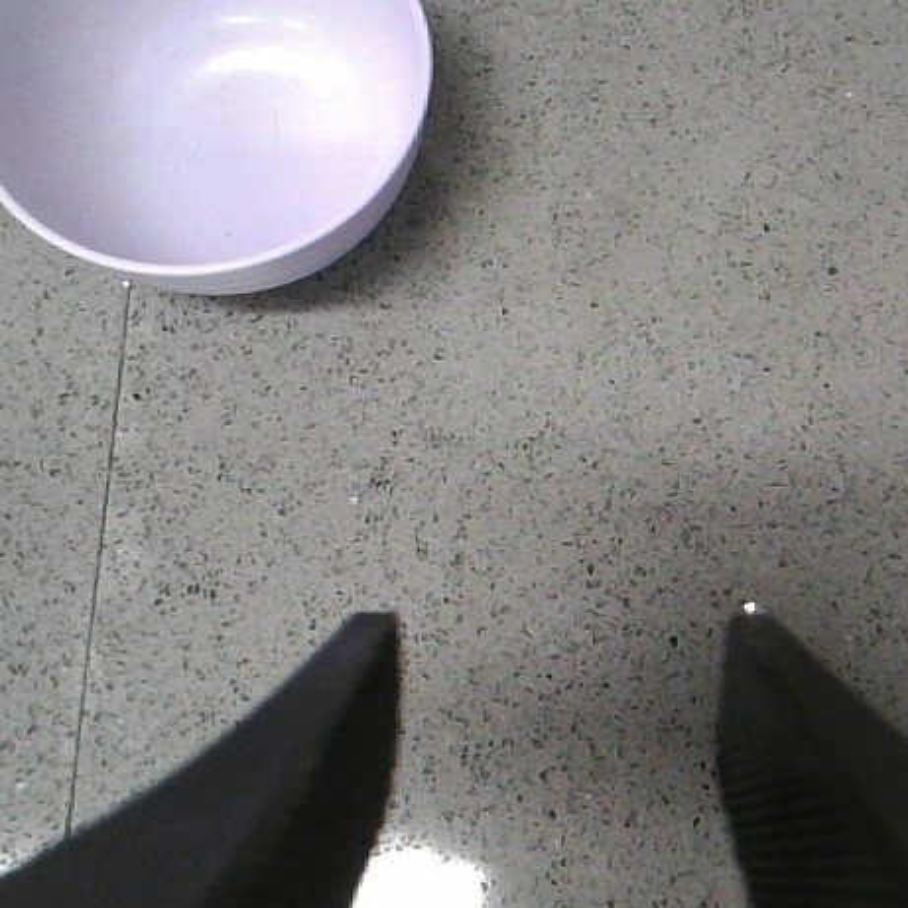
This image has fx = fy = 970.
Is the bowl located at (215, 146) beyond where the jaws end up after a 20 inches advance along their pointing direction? nope
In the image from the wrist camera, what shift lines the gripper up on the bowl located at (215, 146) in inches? left: 4.5 inches, then up: 1.8 inches
